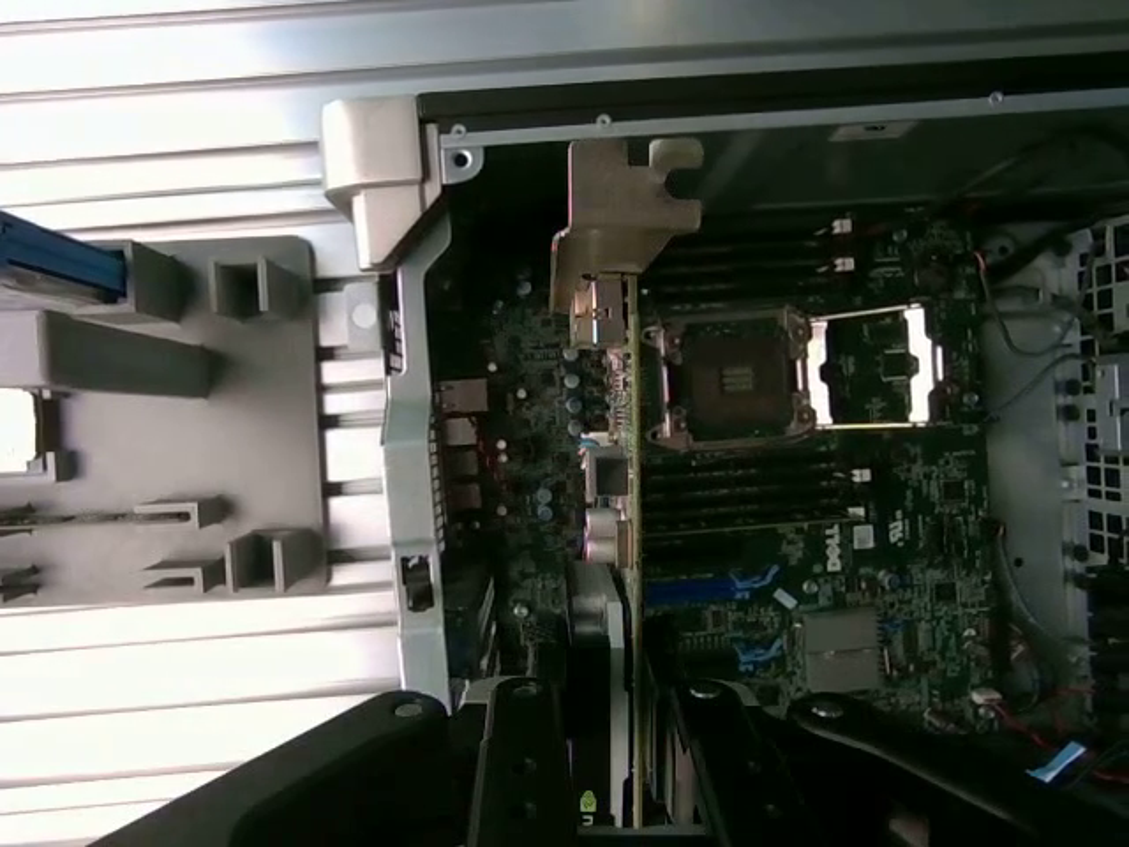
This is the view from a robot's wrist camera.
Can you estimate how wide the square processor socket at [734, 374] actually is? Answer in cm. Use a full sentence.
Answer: Edge to edge, the square processor socket at [734, 374] spans 8.2 cm.
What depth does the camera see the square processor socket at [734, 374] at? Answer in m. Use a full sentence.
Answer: From where the picture was taken, the square processor socket at [734, 374] is about 0.388 m away.
